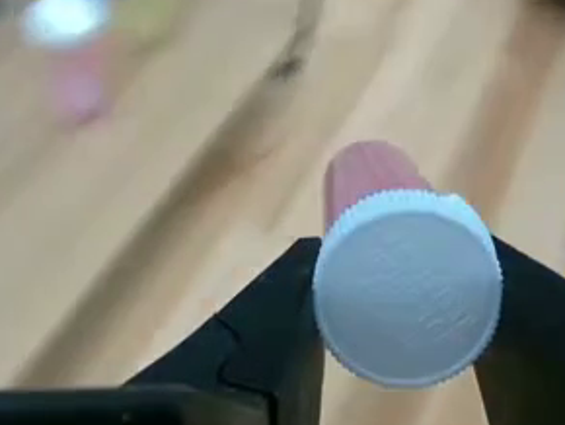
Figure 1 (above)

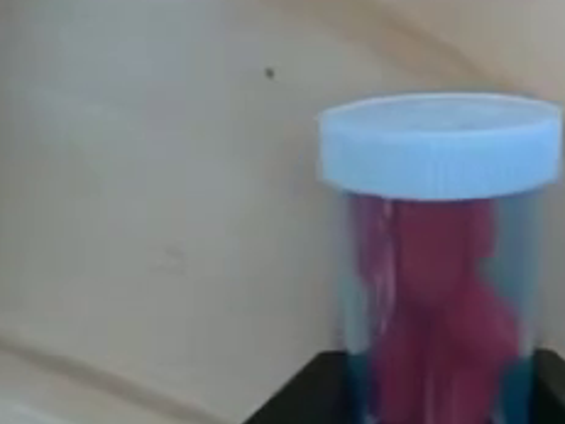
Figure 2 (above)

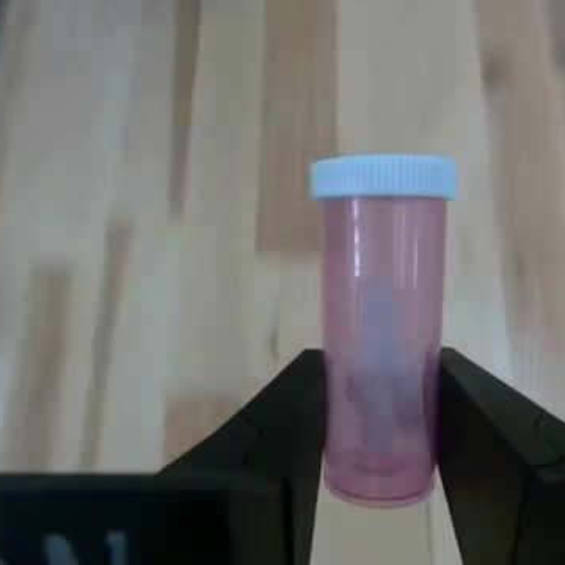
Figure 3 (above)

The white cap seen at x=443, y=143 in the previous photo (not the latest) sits 8.3 cm from the camera.
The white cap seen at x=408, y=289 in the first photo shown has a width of 2.4 cm.
